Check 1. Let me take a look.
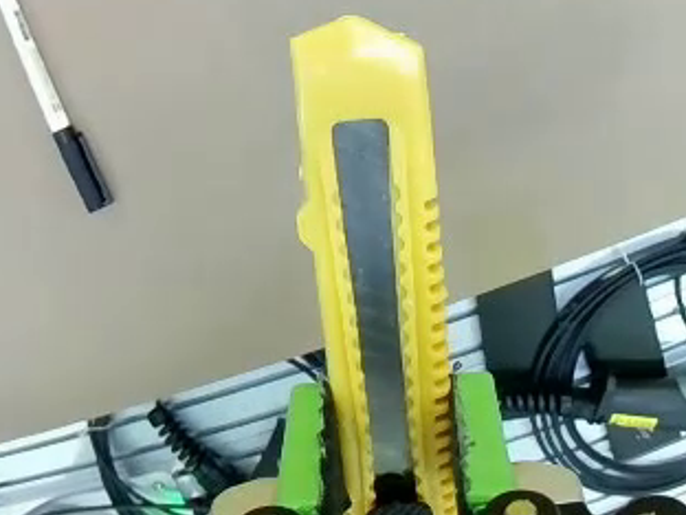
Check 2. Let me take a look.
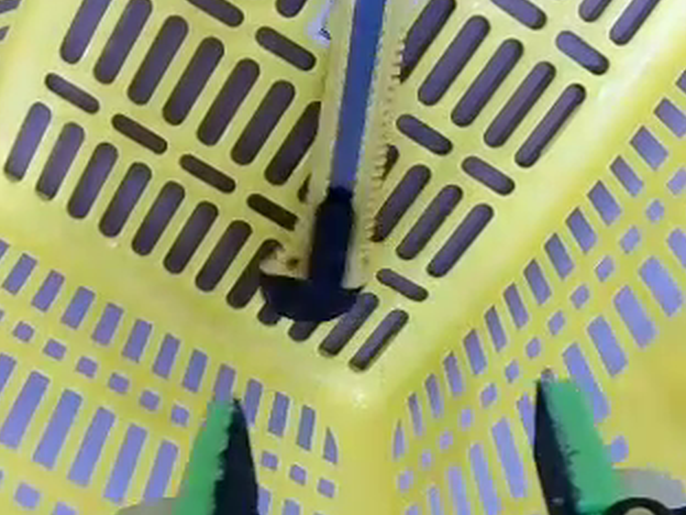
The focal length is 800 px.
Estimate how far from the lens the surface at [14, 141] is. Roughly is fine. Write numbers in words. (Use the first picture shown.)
forty-three centimetres
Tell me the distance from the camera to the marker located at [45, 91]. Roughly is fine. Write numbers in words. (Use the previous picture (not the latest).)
forty-two centimetres
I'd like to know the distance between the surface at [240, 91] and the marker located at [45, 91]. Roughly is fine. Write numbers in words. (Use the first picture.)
eleven centimetres
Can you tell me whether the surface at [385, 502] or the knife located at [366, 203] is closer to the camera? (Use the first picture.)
the knife located at [366, 203]
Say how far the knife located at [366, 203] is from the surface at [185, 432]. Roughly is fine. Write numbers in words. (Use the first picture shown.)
fifty-four centimetres
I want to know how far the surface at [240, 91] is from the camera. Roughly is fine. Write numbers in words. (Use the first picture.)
forty-two centimetres
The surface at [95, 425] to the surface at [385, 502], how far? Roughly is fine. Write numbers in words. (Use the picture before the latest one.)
fifty-four centimetres
